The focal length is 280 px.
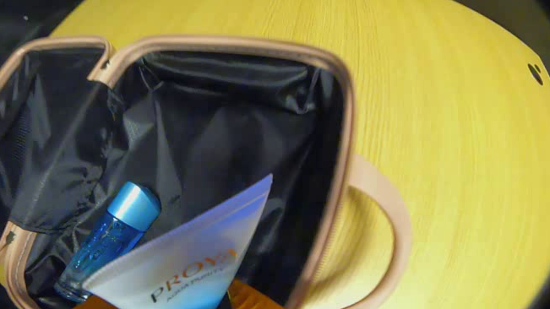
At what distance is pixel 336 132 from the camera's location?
0.208 m

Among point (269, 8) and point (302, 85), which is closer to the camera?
point (302, 85)

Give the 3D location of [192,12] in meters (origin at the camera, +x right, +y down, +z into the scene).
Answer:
(-0.111, -0.261, 0.366)

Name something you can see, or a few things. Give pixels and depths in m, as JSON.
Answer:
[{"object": "open suitcase", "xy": [346, 129], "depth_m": 0.194}, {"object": "blue bottle", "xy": [110, 241], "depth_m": 0.186}, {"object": "tube", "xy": [182, 268], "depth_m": 0.076}]

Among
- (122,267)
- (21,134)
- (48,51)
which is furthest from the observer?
(48,51)

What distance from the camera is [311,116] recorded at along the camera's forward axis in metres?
0.276

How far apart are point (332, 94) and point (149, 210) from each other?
0.201 meters

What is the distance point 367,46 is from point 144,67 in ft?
0.960

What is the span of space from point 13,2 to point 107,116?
59.0 centimetres

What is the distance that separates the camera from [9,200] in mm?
181

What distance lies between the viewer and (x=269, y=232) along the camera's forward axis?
0.218m

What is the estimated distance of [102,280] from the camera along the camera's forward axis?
0.059 meters

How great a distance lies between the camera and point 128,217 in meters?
0.199

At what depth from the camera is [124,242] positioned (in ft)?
0.637

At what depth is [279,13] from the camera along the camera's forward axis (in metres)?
0.358

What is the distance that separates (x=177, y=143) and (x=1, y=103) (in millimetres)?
300

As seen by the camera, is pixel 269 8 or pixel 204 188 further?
pixel 269 8

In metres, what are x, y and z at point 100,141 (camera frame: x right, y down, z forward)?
(-0.171, -0.016, 0.229)
